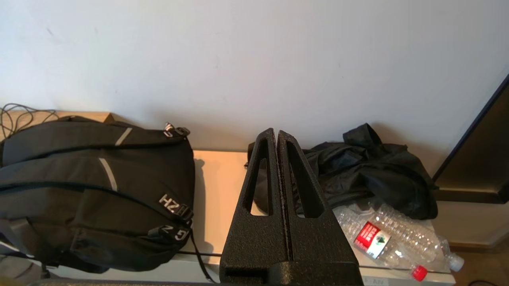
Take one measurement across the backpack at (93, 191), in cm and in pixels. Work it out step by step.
True span ≈ 30.9 cm
Opposite edges: (83, 270), (103, 122)
Apparent span = √((103 − 83)² + (270 − 122)²) = 149 px
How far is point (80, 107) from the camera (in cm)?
74.6
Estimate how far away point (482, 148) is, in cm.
75.0
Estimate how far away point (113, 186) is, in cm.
46.5
